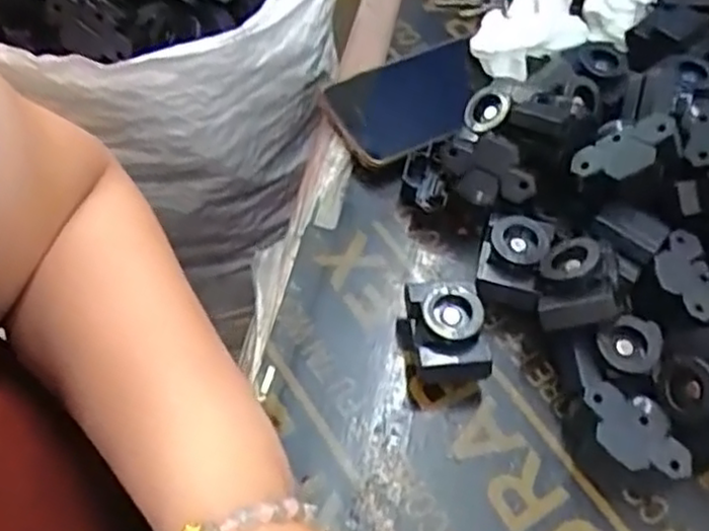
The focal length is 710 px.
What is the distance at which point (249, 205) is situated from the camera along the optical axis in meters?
0.622

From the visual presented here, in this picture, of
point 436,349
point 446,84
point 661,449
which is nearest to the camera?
point 661,449

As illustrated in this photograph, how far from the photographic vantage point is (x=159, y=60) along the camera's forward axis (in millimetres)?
446

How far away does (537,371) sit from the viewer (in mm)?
400

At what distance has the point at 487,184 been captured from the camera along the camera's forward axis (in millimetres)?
414

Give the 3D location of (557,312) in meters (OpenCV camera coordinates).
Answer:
(0.105, 0.024, 0.370)

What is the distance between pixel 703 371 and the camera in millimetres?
341

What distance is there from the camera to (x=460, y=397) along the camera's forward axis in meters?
0.388

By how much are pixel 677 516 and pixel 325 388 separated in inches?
7.48

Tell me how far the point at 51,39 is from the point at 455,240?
11.16 inches

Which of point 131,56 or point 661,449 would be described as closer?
point 661,449

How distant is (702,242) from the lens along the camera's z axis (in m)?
0.406

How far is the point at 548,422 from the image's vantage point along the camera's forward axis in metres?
0.385

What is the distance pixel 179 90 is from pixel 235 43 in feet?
0.160

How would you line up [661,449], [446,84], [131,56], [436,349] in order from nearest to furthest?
[661,449], [436,349], [131,56], [446,84]

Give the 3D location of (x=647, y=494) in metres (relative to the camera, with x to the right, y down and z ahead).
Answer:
(0.150, 0.117, 0.365)

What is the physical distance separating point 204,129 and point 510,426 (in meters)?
0.292

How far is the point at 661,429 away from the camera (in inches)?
13.83

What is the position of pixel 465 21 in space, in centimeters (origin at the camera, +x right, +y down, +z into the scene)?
(8.6, -18.8, 55.1)

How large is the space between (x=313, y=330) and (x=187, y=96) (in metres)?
0.190

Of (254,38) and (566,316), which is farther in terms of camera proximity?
(254,38)

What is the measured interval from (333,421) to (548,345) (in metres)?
0.126

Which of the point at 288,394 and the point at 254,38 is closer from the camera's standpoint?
the point at 288,394
